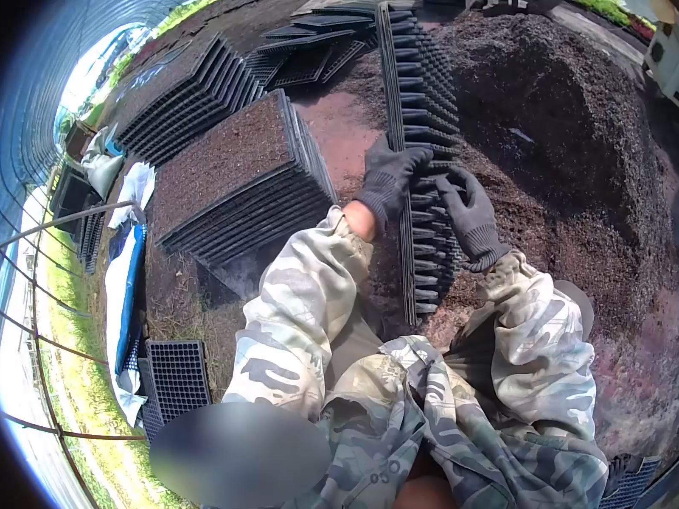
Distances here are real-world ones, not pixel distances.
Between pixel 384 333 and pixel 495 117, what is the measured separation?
75.8 cm

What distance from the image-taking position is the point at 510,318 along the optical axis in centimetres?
26.6

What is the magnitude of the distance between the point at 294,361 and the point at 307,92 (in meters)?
1.191

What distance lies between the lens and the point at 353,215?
31.3cm

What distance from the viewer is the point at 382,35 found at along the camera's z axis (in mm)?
276

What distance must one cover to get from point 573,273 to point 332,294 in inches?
28.55

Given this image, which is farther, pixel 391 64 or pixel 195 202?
pixel 195 202

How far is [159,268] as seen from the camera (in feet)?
3.888

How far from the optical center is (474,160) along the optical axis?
68.1 centimetres

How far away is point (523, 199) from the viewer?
628mm

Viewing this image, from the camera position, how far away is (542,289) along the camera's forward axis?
0.788 feet

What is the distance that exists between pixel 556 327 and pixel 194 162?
0.887 meters

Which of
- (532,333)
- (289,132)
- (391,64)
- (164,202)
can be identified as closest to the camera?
(532,333)

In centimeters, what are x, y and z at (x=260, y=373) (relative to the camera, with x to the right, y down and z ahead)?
(-7.9, 11.3, 22.5)

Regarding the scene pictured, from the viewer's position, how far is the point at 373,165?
1.057 ft

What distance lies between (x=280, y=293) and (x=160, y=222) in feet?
2.111

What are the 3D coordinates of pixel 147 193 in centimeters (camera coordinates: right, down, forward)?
(-134.6, -41.7, 141.2)

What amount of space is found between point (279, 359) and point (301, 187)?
52.2cm

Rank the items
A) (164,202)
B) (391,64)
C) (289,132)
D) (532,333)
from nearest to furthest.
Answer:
(532,333) → (391,64) → (289,132) → (164,202)

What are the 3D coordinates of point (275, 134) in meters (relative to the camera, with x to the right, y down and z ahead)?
(-0.162, -0.288, 0.575)

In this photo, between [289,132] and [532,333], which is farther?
[289,132]

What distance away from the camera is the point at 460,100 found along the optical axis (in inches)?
26.34

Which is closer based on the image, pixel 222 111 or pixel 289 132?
pixel 289 132
